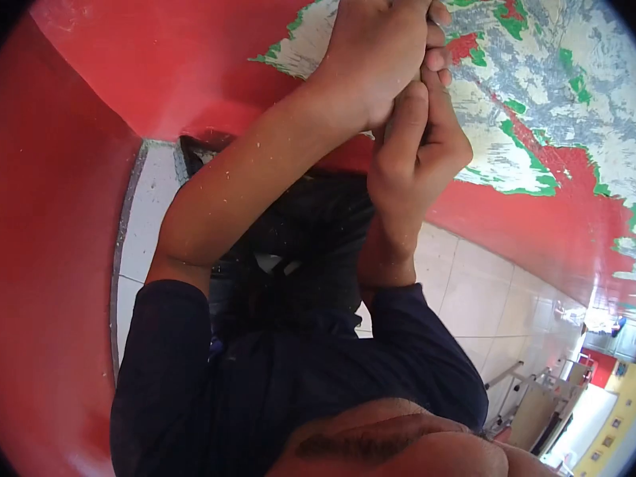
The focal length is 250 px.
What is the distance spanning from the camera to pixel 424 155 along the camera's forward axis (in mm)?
145

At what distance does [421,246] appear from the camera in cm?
91.0

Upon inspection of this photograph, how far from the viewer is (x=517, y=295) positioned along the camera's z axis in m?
1.27

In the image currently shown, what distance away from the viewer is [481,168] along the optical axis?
0.35m

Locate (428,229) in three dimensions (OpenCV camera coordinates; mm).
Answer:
(450, -41, 924)

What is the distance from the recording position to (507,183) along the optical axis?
350mm

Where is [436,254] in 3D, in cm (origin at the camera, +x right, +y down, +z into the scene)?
(50.3, 6.5, 95.0)

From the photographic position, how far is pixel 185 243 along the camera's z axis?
0.21 meters

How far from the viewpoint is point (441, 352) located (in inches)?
8.93

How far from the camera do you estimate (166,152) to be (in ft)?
2.08

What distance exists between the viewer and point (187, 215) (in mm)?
195

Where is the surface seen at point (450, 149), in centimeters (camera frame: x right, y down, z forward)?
(8.6, -6.0, 13.6)
